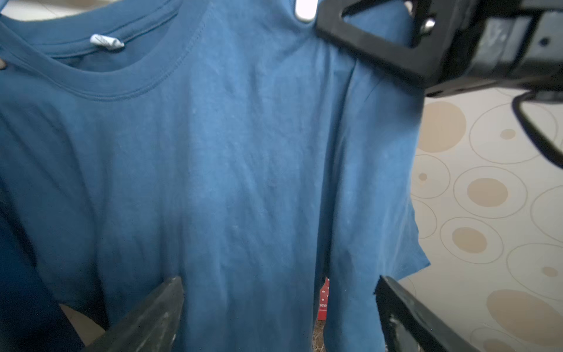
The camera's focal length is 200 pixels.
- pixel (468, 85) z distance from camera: 0.093 meters
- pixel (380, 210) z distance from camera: 0.130 meters
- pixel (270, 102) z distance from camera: 0.124 meters
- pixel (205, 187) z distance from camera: 0.125 meters
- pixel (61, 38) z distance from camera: 0.134 meters
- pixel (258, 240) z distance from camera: 0.133 meters
